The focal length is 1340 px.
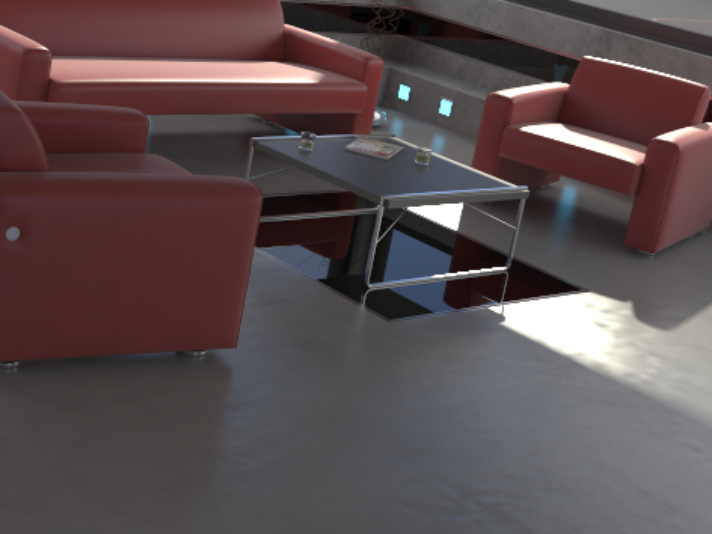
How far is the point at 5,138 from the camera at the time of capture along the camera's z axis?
4.38 metres

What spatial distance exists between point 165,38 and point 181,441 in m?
4.17

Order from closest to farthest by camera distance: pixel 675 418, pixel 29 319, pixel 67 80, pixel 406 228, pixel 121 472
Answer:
pixel 121 472 < pixel 29 319 < pixel 675 418 < pixel 67 80 < pixel 406 228

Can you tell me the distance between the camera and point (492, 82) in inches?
396

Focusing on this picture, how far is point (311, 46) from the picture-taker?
8.50 metres

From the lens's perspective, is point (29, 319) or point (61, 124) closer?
point (29, 319)

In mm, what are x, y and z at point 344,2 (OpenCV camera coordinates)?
(-82, -2019, 10112)

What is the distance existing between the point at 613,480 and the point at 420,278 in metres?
1.87

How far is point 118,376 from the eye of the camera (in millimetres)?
4670

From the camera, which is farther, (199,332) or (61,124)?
(61,124)

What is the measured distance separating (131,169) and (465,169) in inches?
83.5

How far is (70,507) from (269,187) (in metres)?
3.81

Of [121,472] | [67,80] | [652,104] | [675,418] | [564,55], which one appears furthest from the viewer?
[564,55]

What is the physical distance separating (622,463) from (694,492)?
0.83 feet

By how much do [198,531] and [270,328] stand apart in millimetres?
1665

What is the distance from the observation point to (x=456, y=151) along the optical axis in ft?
30.3

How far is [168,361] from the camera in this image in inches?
192

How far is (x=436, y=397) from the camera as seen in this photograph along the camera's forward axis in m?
5.07

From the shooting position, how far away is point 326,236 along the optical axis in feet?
22.2

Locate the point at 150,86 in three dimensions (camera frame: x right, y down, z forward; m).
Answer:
(-1.09, -0.95, 7.00)

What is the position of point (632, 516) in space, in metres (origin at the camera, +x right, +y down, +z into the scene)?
(0.88, 0.79, 4.47)

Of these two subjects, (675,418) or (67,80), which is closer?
(675,418)

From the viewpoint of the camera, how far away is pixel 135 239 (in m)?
4.58
